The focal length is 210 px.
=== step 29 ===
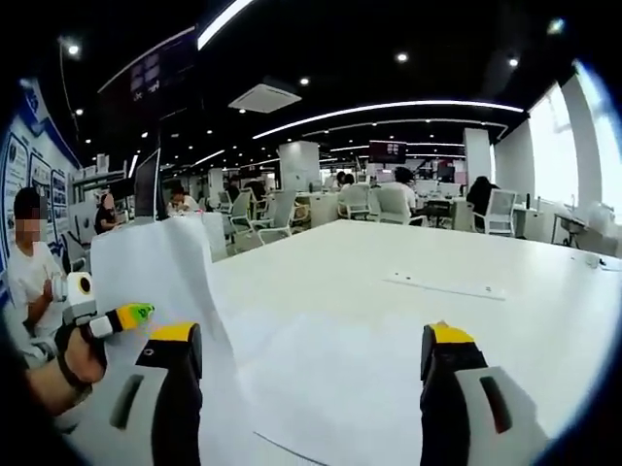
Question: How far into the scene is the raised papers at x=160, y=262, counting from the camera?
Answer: 19.8 centimetres.

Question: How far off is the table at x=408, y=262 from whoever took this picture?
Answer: 50.6 centimetres.

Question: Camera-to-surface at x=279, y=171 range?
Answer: 503.1 centimetres.

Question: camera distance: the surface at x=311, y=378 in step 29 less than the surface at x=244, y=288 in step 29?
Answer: Yes.

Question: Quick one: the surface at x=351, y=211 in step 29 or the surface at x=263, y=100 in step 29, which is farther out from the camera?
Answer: The surface at x=351, y=211 in step 29.

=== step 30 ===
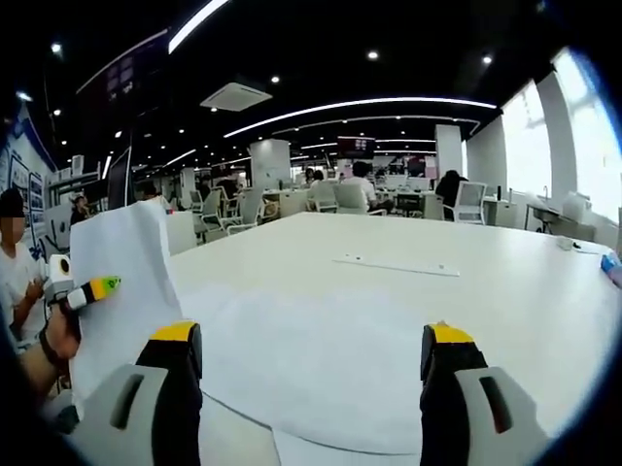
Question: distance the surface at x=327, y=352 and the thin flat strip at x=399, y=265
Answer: 28.3 centimetres.

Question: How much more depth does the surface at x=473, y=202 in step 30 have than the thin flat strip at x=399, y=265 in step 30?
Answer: 147.9 centimetres.

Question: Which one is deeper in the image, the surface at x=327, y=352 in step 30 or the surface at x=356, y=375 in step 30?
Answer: The surface at x=327, y=352 in step 30.

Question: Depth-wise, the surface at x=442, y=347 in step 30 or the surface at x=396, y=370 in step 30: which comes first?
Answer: The surface at x=442, y=347 in step 30.

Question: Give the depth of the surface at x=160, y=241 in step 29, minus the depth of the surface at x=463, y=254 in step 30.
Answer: -23.3 centimetres.

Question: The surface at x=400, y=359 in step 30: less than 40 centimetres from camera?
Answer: Yes.

